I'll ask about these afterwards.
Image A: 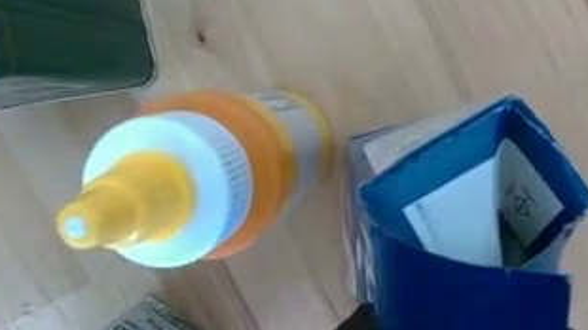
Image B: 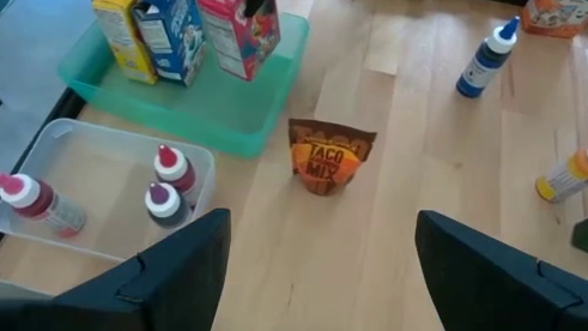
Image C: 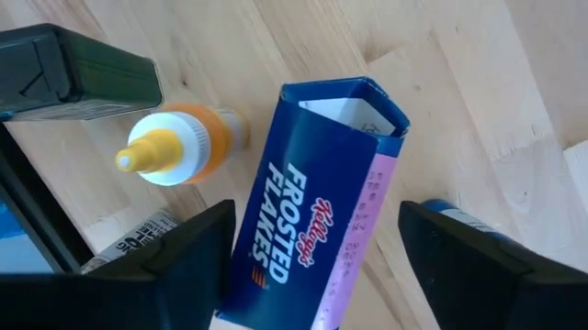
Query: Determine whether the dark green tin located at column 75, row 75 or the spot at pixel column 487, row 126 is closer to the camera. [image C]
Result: The dark green tin located at column 75, row 75
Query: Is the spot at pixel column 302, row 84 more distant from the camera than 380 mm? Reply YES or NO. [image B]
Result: YES
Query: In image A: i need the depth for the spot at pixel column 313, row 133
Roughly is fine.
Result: About 175 mm
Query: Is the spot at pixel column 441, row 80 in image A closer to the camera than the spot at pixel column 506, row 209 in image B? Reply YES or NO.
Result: YES
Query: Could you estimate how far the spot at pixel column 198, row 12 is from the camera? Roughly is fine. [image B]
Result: About 472 mm
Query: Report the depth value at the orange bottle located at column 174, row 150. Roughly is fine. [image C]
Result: About 103 mm
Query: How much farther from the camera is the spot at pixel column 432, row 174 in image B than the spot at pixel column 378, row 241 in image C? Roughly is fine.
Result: 248 mm
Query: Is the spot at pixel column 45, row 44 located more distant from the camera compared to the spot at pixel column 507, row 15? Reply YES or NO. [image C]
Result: NO
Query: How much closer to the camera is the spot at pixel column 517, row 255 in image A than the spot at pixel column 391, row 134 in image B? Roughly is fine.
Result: 406 mm
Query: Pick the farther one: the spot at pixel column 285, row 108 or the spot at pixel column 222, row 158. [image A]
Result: The spot at pixel column 285, row 108
